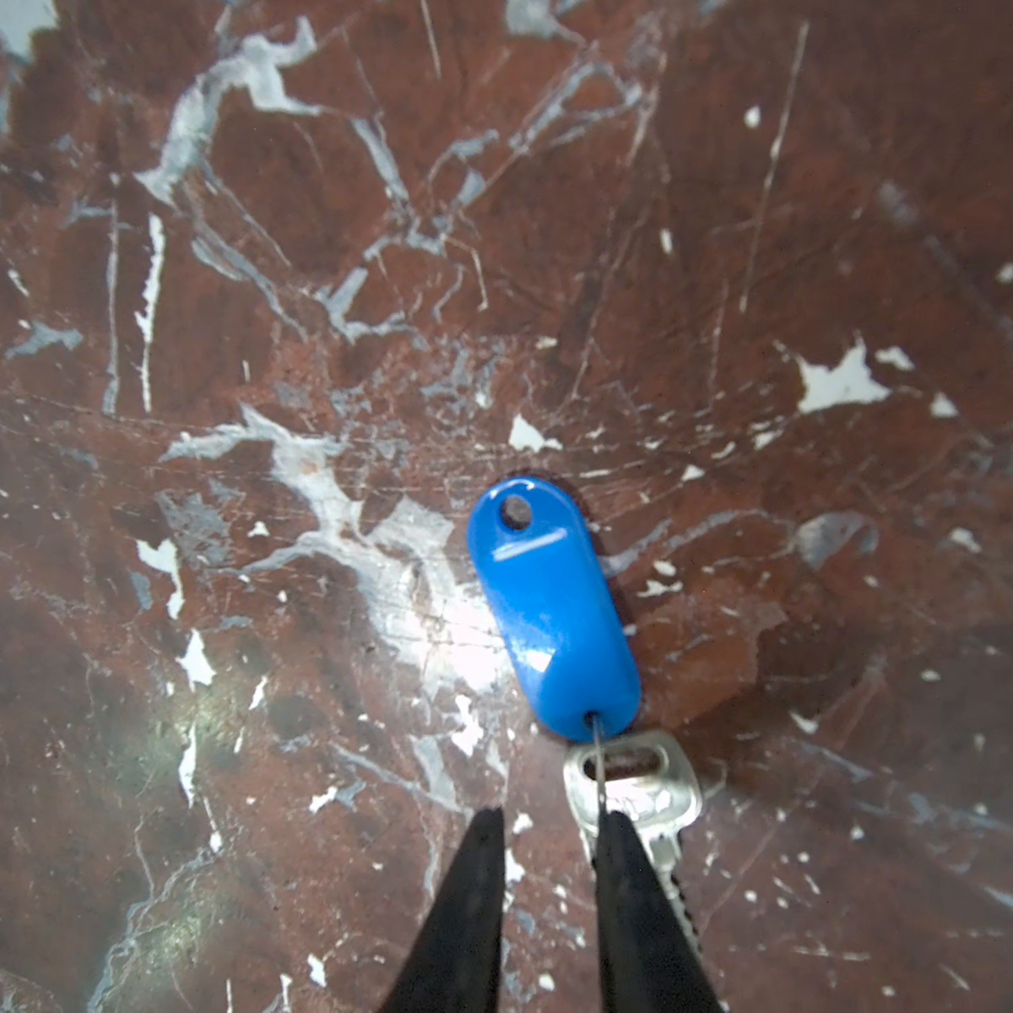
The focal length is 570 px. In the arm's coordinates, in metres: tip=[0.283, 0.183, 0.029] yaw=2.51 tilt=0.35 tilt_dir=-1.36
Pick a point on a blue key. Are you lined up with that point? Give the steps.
Blue key: pixel (549, 604)
Where the gripper would land: (563, 758)
Offset right in the image: about -0.001 m
Offset up in the image: about 0.032 m
Image right, in the arm's axes = (cos(yaw), sin(yaw)) = (cos(2.51), sin(2.51)) = (-0.807, 0.590)
Image up, in the arm's axes = (-sin(yaw), cos(yaw)) = (-0.590, -0.807)
Move = offset right * image right + offset up * image up = -0.001 * (-0.807, 0.590) + 0.032 * (-0.590, -0.807) = (-0.018, -0.026) m
New position = tip + move = (0.283, 0.183) + (-0.018, -0.026) = (0.265, 0.157) m
Distance to move = sqrt((-0.018)^2 + (-0.026)^2) = 0.032 m
Lined up (within 0.02 m)? 0.032 >= 0.02, so no
